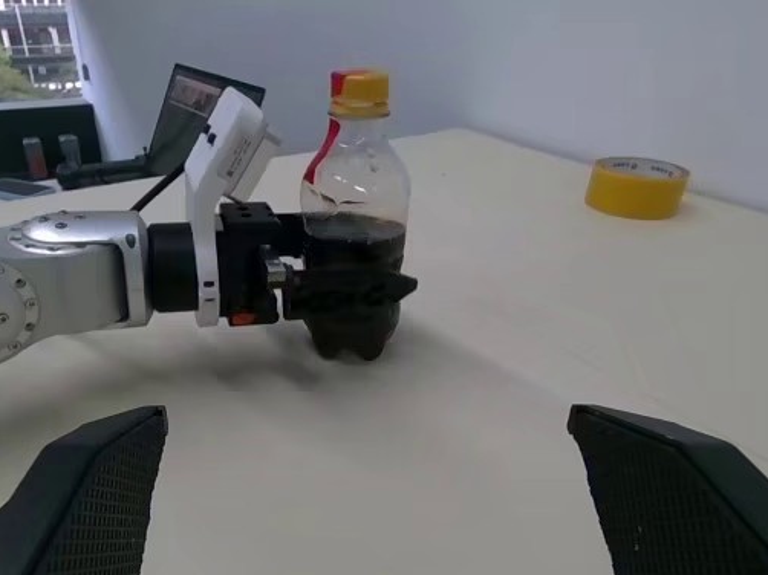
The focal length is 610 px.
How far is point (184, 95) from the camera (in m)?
0.926
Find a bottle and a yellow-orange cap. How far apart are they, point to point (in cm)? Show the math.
Bottle: pixel (357, 182), depth ≈ 32.2 cm
Yellow-orange cap: pixel (361, 90), depth ≈ 30.1 cm
Offset across the image ≈ 4.0 cm
Depth offset = 32.2 - 30.1 = 2.1 cm
Distance = √(offset across the image² + depth offset²) = √(4.0² + 2.1²) = 4.5 cm
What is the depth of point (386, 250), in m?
0.338
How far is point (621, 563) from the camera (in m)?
0.087
